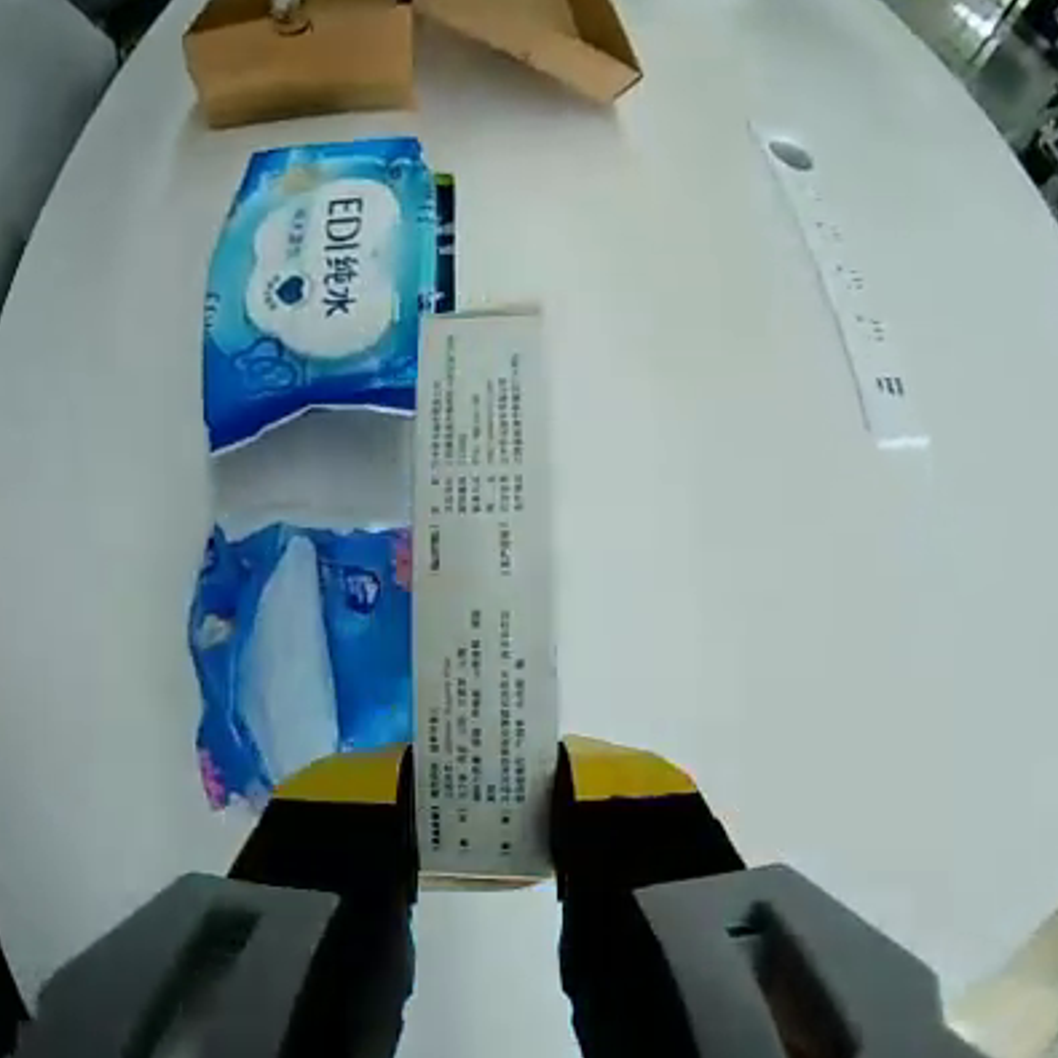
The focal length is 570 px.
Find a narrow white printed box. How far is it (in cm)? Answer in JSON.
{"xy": [486, 512], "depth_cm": 10.8}
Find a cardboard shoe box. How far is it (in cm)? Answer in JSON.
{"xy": [354, 49], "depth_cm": 27.1}
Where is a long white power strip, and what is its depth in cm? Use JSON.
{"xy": [877, 370], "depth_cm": 29.6}
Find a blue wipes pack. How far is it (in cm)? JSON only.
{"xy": [325, 253], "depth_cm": 24.9}
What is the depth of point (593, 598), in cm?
25.0
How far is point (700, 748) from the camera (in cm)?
23.4
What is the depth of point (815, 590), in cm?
25.6
